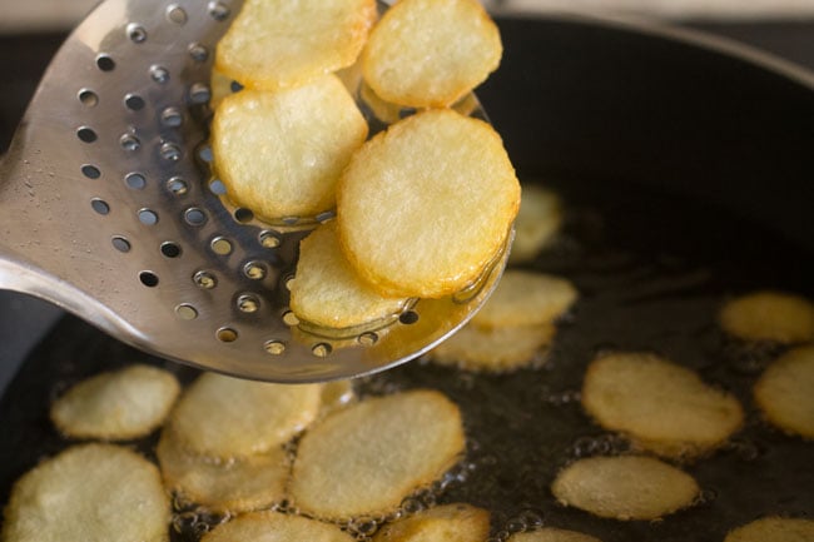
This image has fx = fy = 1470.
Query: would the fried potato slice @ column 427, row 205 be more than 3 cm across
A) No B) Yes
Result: B
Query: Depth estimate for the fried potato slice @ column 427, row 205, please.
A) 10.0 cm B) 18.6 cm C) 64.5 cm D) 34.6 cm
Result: D
